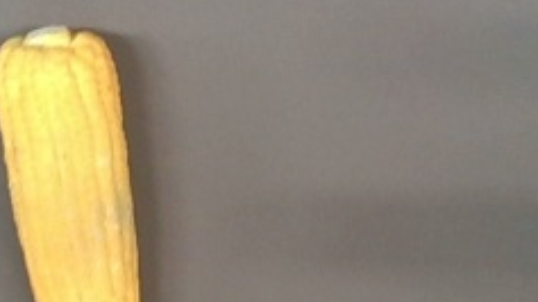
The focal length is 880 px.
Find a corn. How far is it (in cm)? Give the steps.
Position in the image: (57, 94)
Opposite edges: (14, 211), (131, 197)
Size in the image = sqrt((131 - 14)**2 + (211 - 197)**2) = 118 px
True size ~ 4.8 cm
Distance = focal length * true size / size in the image = 880 * 4.8 / 118 = 35.8 cm
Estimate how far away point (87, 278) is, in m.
0.366
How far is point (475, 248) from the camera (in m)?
0.408
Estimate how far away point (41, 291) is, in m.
0.373
